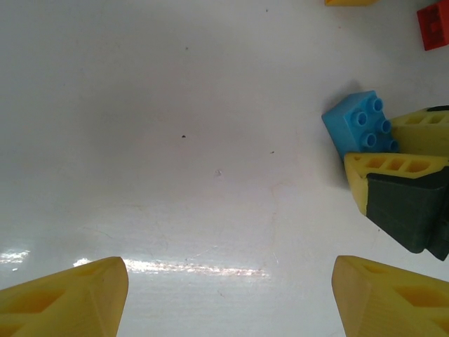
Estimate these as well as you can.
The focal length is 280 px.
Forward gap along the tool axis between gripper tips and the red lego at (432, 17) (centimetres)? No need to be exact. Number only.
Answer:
17
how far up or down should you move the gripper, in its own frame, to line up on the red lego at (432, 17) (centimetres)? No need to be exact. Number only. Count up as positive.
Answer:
9
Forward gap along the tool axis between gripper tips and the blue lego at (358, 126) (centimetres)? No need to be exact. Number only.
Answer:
10
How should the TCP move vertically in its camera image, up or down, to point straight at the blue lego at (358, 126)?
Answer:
up
